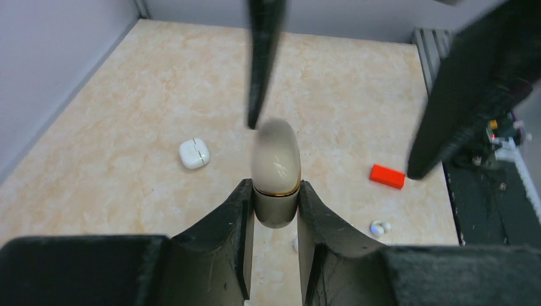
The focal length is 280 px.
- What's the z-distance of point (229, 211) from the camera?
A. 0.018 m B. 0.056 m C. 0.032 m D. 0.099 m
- D
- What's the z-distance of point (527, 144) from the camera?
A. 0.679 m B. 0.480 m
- B
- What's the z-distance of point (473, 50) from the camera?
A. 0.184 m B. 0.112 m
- B
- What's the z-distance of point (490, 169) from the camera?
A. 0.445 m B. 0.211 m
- A
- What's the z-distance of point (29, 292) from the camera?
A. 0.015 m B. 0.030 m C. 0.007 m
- B
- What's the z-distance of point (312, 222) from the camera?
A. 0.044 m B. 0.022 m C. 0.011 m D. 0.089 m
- D
